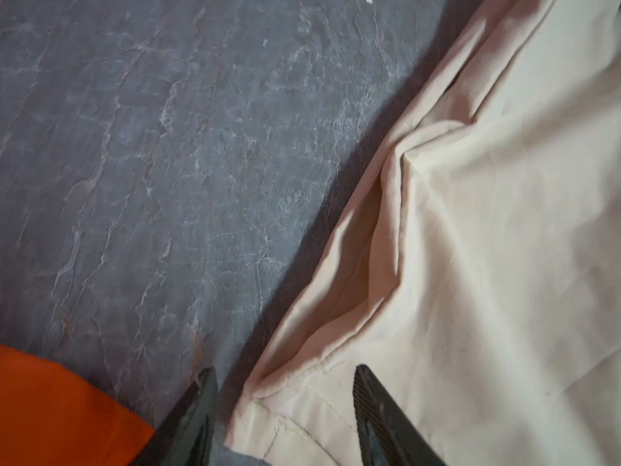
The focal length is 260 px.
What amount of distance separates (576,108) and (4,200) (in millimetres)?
423

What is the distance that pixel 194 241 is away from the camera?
175 millimetres

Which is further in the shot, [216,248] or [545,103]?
[545,103]

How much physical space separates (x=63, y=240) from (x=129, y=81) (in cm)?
12.1

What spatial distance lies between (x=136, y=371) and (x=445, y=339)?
20.1 cm

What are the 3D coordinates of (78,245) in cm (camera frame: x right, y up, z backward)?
(-16.0, -0.8, -16.5)

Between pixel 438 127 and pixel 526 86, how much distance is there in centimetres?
7.9

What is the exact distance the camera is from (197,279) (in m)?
0.171

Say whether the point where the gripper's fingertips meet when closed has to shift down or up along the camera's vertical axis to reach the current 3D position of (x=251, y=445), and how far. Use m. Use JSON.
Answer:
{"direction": "down", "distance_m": 0.072}

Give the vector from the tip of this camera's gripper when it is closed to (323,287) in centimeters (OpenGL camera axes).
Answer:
(1.8, 1.7, -7.9)

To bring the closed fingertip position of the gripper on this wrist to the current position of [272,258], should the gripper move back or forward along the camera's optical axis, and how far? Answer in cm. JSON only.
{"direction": "forward", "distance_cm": 8.6}

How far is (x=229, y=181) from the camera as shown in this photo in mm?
186

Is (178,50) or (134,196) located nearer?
(134,196)

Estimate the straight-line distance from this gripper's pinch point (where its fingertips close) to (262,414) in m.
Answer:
0.089

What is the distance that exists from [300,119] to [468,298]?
16.8cm

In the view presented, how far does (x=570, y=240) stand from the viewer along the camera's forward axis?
8.04 inches

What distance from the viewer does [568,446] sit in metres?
0.182

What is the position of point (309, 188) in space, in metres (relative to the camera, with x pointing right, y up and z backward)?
(-0.002, 0.031, -0.192)

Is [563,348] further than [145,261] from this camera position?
Yes

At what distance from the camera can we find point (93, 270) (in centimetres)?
16.4

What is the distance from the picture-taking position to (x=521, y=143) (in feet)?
0.678

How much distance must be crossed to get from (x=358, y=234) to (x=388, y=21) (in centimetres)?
17.7

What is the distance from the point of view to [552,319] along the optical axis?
7.63 inches

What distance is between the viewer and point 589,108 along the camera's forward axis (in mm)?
219

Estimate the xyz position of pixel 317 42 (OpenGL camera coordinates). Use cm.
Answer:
(0.4, 14.6, -21.5)
